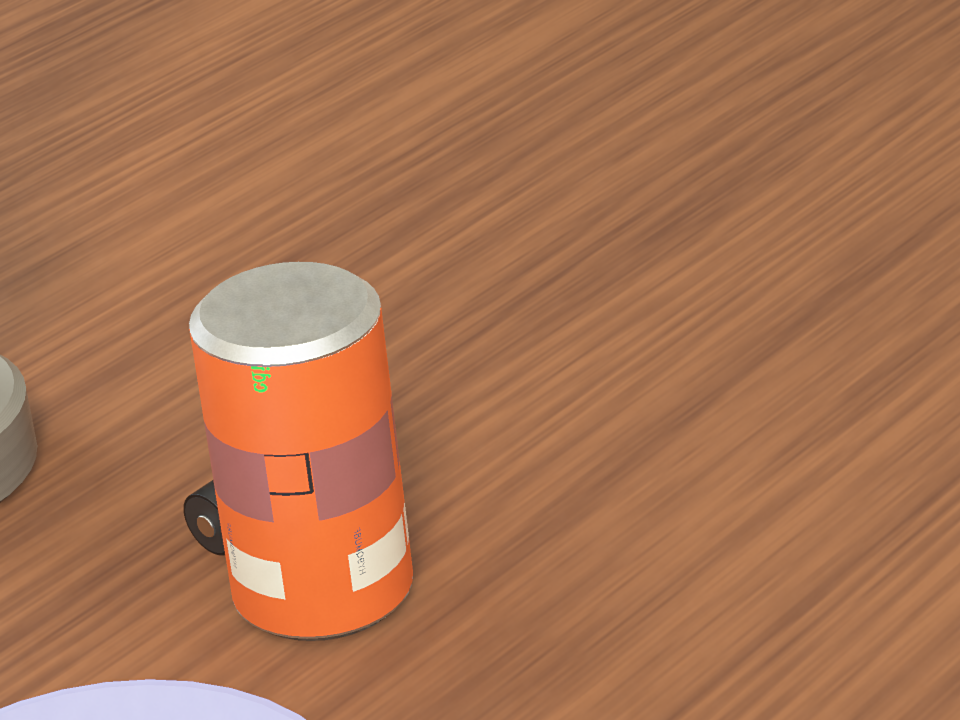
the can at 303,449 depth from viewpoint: 101.5 centimetres
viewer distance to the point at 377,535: 104.6 centimetres
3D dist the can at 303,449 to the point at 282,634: 8.0 centimetres
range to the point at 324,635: 105.5 centimetres
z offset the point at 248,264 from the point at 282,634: 24.3 centimetres
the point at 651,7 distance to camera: 149.1 centimetres
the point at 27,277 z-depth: 130.9 centimetres
